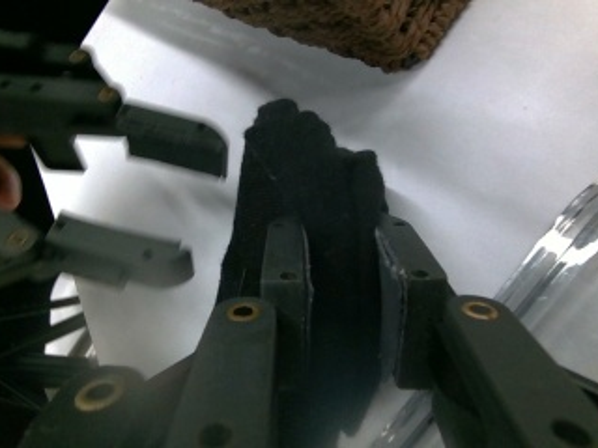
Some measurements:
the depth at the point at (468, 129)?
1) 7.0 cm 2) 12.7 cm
2)
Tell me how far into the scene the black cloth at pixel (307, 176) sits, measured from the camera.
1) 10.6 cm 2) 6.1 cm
1)
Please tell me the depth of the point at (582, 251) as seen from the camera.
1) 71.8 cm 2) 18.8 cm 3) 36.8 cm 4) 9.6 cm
4)
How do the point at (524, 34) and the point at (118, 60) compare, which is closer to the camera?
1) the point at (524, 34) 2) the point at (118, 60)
1)
